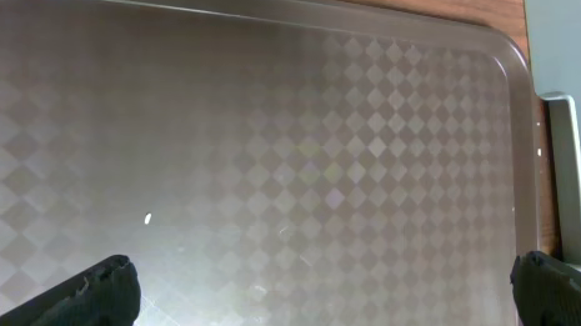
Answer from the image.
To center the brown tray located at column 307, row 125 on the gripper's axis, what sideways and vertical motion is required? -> 0.4 in left, 1.8 in down
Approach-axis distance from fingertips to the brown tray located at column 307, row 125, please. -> 7.0 in
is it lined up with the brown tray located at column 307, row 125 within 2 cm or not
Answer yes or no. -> no
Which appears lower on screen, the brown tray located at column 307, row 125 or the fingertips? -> the fingertips
